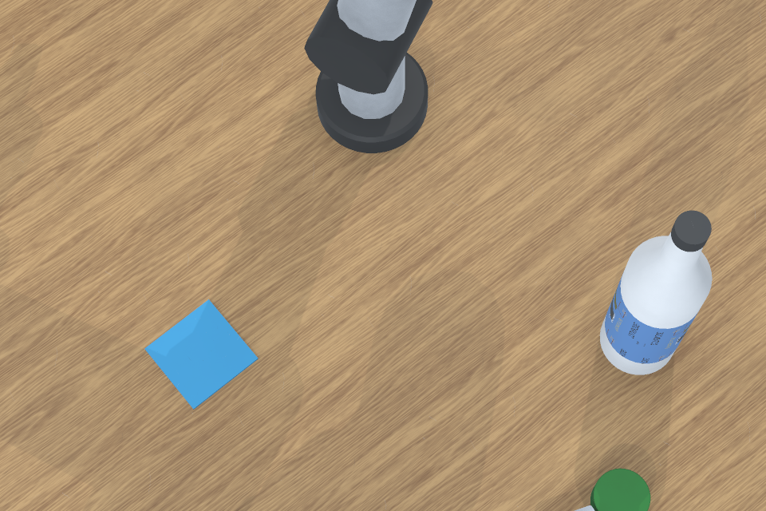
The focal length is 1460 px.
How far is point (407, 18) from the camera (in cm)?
134.8
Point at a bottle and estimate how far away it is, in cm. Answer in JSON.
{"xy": [658, 297], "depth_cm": 127.3}
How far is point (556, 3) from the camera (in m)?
1.610
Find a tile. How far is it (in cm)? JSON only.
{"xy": [201, 354], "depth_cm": 147.0}
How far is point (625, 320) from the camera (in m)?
1.348
